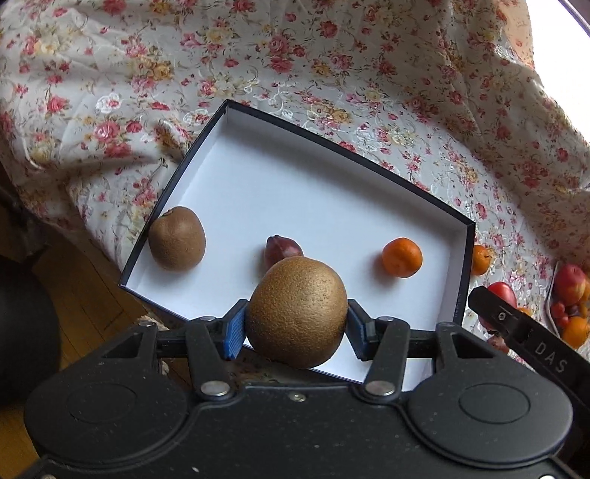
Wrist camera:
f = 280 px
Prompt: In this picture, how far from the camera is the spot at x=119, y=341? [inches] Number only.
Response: 3

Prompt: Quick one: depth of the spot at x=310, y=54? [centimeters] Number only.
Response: 34

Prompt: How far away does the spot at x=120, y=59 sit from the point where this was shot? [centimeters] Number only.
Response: 23

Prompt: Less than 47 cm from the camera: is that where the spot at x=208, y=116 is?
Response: Yep

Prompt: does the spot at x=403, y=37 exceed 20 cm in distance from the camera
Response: Yep

